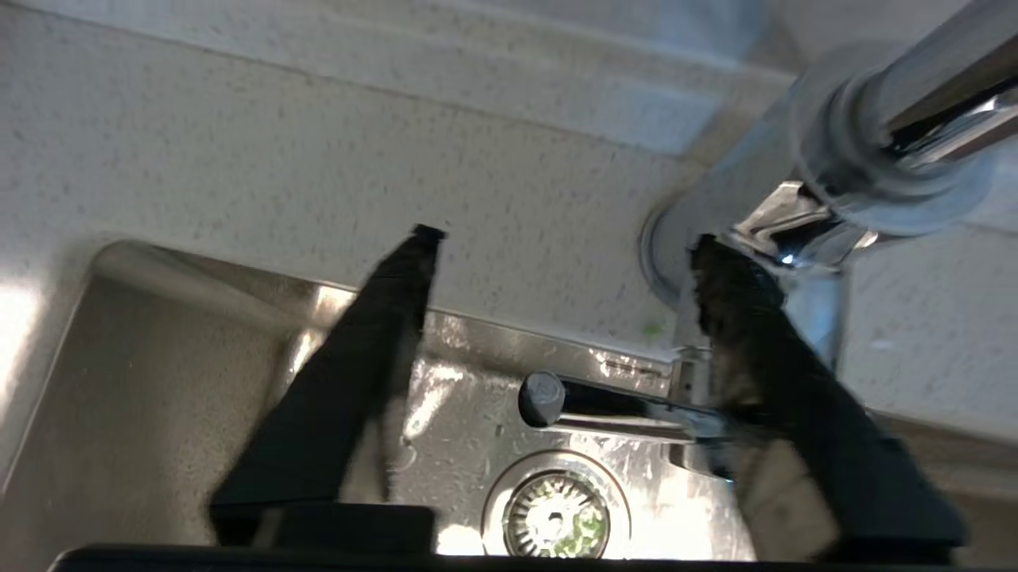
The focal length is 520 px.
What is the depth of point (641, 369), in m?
0.234
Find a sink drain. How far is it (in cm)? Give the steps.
Pixel: (557, 511)
Edge pixels: (486, 504), (625, 504)
Span in the image = 625 - 486 = 139 px
Real span ≈ 11.0 cm
Depth = focal length · real span / span in the image = 520 · 11.0 / 139 = 41.2 cm
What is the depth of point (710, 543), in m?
0.406
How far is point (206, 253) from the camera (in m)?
0.222
